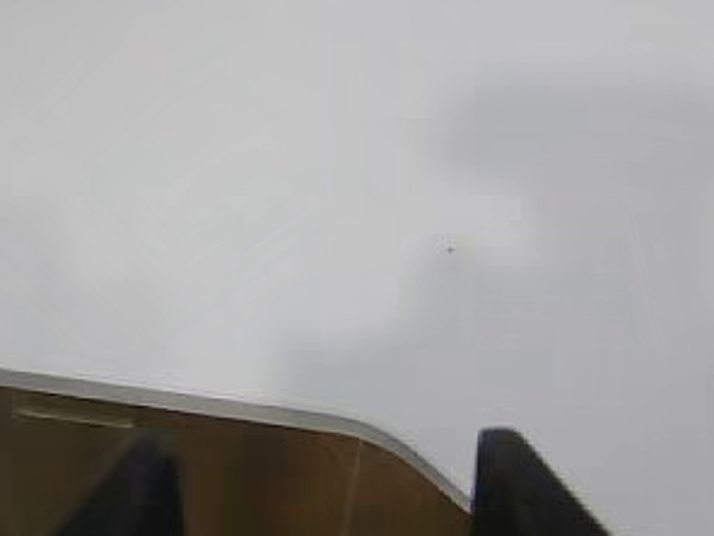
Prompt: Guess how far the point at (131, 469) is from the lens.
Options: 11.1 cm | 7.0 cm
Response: 11.1 cm

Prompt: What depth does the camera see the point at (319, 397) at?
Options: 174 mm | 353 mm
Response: 353 mm

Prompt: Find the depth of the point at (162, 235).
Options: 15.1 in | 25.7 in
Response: 15.1 in

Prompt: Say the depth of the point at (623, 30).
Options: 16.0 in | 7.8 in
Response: 16.0 in

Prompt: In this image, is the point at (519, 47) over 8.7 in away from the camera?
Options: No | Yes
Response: Yes

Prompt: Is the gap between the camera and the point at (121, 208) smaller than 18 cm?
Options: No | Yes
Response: No

